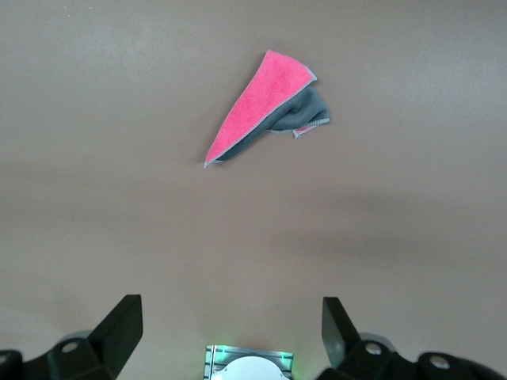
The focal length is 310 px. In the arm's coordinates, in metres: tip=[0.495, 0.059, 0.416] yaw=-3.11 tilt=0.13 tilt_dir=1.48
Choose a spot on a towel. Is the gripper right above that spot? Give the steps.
Towel: pixel (265, 111)
Going straight down, the gripper lands at: (250, 168)
Error right in the image ≈ 0.027 m
Error up in the image ≈ 0.103 m
Image right, in the arm's axes = (cos(yaw), sin(yaw)) = (cos(-3.11), sin(-3.11)) = (-1.000, -0.032)
Image up, in the arm's axes = (-sin(yaw), cos(yaw)) = (0.032, -1.000)
Move = error right × image right + error up × image up = 0.027 × (-1.000, -0.032) + 0.103 × (0.032, -1.000) = (-0.024, -0.104) m
Goal = tip + move = (0.495, 0.059) + (-0.024, -0.104) = (0.471, -0.045) m
Distance to move = √((-0.024)² + (-0.104)²) = 0.107 m
Lined up (within 0.02 m)? 0.107 ≥ 0.02, so no
